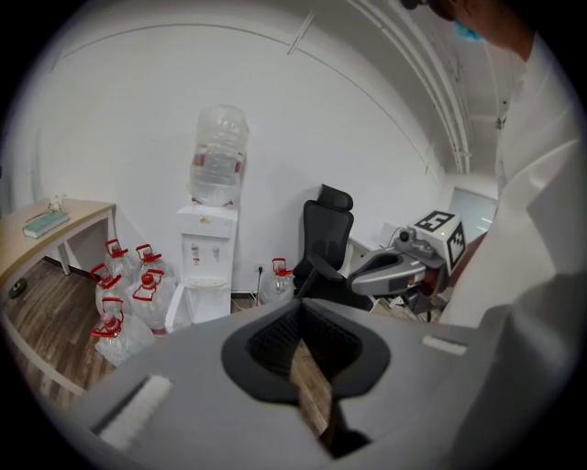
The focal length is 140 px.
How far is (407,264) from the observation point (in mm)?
159

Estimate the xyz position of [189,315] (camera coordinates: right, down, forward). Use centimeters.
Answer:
(-66.1, 49.4, 66.1)

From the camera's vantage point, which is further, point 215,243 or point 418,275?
point 215,243

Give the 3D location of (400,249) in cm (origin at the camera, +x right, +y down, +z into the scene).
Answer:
(17.5, 2.3, 20.0)

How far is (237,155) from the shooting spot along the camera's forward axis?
1.828ft

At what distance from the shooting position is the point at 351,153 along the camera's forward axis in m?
0.943

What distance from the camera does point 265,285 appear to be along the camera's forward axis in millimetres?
901

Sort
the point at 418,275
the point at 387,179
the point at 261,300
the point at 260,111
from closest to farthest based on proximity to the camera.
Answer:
the point at 418,275 < the point at 260,111 < the point at 261,300 < the point at 387,179

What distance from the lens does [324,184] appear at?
3.091 ft

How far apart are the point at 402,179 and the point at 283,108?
4.311ft

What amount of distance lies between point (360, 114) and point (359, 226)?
96.2 centimetres

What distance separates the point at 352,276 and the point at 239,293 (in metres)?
1.118

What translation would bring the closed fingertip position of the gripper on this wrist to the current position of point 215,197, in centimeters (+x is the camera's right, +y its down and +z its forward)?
(-39.5, -23.5, 48.4)

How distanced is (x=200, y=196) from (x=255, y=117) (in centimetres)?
57.8

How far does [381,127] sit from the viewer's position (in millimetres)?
925

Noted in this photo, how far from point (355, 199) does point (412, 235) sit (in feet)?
3.282

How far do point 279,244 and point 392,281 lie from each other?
0.904m

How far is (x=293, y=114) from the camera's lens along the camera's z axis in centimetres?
72.5

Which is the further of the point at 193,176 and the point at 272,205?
the point at 272,205

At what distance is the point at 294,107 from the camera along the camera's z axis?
0.712m

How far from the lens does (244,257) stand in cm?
96.5

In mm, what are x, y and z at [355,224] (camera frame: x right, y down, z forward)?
(526, -101, 1171)

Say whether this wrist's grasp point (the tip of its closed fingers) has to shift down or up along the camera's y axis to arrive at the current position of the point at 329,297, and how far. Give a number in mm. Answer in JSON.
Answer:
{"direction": "down", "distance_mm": 327}

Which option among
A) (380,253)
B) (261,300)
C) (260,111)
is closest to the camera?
(380,253)

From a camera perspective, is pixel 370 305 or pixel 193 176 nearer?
pixel 193 176

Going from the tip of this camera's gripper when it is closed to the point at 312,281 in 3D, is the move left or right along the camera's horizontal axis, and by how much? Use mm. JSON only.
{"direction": "right", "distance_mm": 80}

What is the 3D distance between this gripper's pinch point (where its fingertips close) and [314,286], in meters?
0.716
